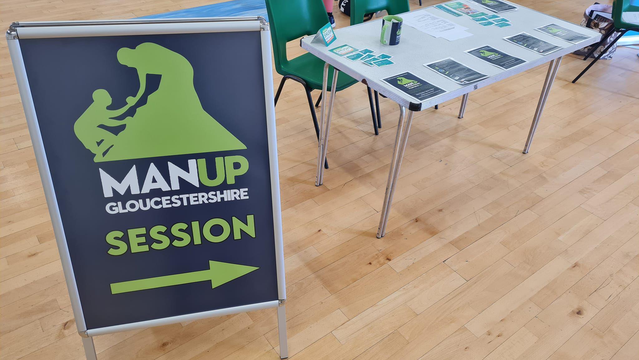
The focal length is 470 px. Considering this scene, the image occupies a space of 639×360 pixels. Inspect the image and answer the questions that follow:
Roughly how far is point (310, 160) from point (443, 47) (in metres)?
0.99

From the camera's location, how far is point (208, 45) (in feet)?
3.85

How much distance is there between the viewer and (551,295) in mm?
2062

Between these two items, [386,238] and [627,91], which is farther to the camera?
[627,91]

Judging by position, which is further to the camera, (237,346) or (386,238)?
(386,238)

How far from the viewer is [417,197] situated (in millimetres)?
2574

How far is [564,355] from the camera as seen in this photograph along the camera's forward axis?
1.83 meters

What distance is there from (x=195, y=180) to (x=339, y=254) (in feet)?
3.48

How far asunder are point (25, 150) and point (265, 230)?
2085 millimetres

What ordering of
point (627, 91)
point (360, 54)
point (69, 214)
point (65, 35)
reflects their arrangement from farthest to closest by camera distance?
point (627, 91) → point (360, 54) → point (69, 214) → point (65, 35)

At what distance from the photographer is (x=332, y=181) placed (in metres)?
2.65

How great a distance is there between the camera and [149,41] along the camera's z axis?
1125 millimetres

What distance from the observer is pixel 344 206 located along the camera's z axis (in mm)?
2494

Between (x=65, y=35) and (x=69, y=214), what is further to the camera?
(x=69, y=214)

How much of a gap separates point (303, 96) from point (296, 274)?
67.3 inches

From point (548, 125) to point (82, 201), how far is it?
2982 mm

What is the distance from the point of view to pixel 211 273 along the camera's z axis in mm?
1493

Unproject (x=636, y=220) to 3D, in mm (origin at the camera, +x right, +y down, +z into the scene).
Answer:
(1678, 214, 2467)

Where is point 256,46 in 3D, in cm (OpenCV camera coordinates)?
(-16, -34, 120)

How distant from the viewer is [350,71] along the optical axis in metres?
2.07

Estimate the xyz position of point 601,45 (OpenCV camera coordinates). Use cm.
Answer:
(242, -116, 402)

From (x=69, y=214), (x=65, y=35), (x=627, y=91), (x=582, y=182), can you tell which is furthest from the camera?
(x=627, y=91)

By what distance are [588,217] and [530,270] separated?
57 centimetres
